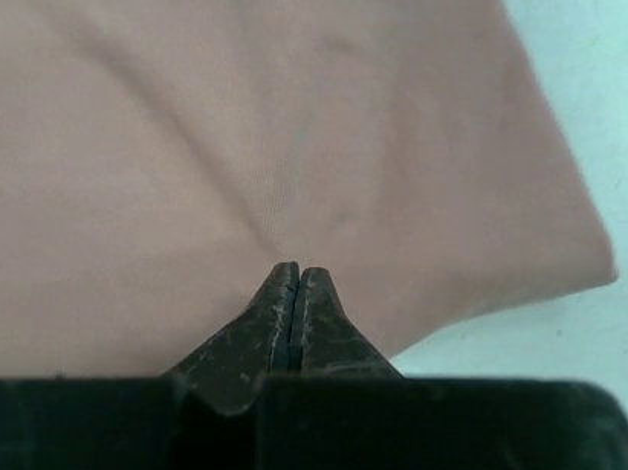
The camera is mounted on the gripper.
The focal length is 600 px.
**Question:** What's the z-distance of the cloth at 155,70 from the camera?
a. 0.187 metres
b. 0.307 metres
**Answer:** a

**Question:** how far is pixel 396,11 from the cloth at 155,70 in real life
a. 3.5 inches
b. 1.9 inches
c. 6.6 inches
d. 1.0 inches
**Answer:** a

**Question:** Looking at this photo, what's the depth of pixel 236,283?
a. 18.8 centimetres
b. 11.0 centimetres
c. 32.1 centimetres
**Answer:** a

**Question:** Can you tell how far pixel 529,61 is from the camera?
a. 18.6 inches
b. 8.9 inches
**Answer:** b

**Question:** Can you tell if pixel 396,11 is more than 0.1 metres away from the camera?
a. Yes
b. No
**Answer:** a

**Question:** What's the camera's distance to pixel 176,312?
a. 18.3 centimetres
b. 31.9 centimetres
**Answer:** a

